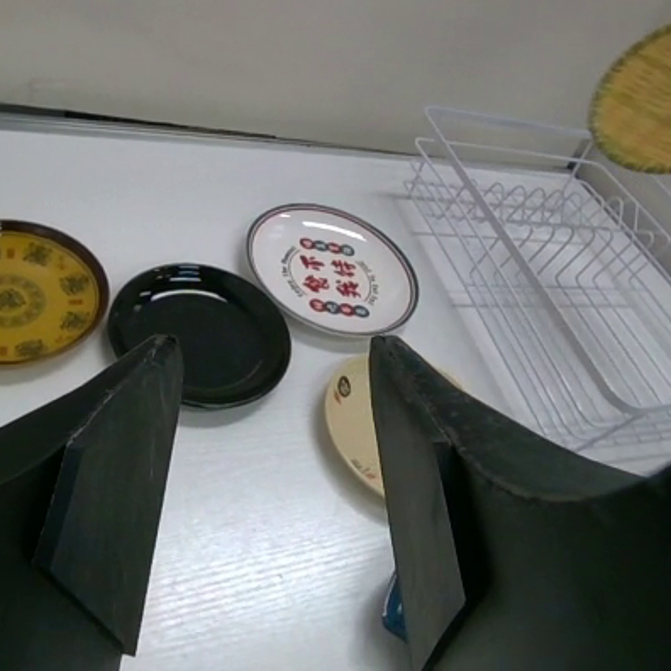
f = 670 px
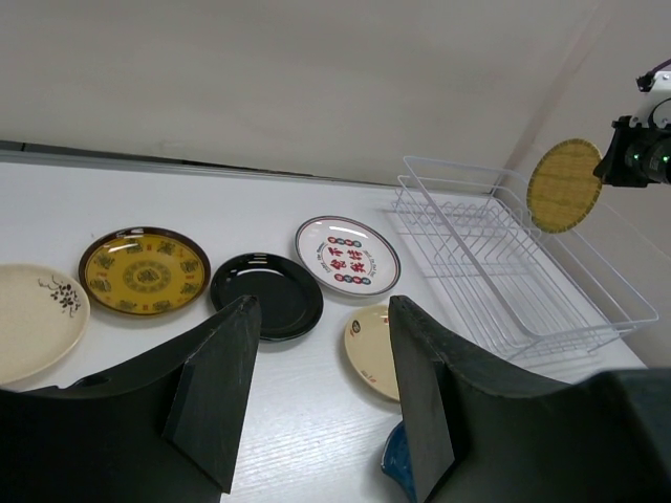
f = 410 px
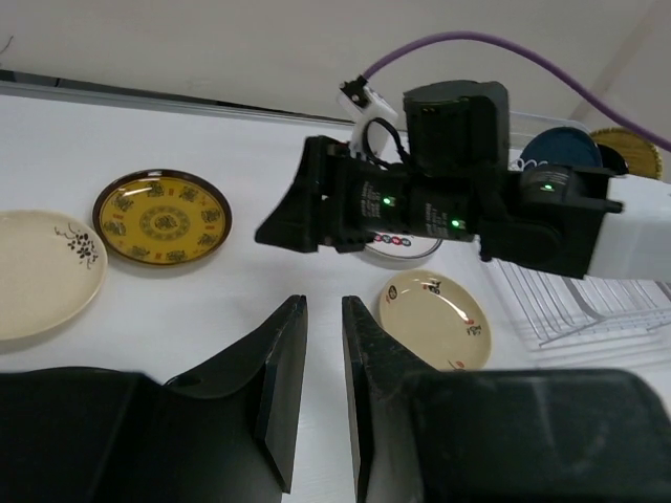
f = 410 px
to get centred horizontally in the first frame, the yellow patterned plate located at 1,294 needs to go right.
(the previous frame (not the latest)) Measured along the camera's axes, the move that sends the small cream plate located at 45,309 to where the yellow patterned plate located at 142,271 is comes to 6.8 cm right, 3.8 cm up and 7.8 cm forward.
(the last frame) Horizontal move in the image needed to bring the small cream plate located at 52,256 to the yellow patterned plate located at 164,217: right.
